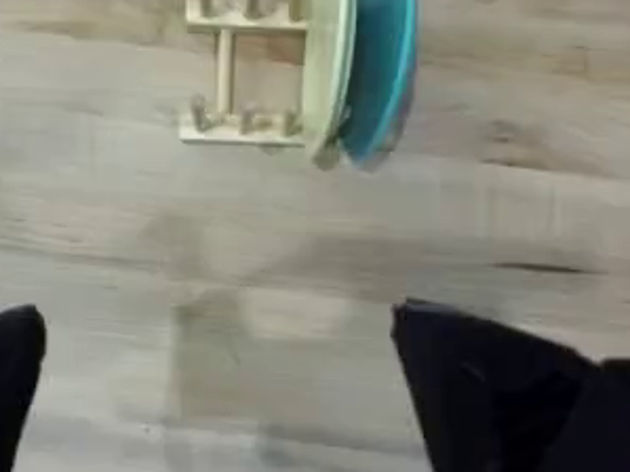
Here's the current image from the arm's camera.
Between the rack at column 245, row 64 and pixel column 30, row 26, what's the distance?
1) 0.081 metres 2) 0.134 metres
2

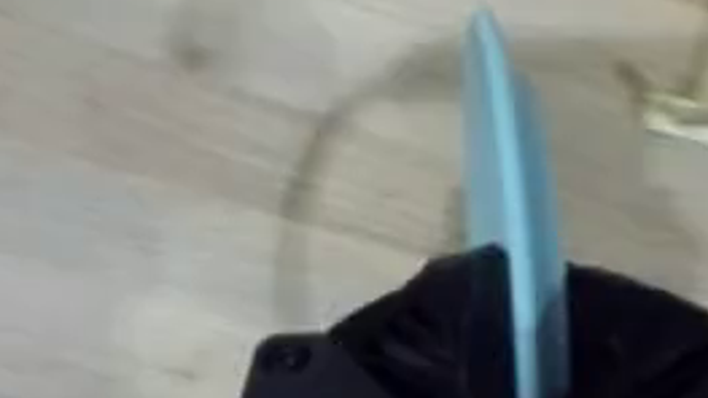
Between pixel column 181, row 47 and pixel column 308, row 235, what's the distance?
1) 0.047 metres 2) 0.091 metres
2

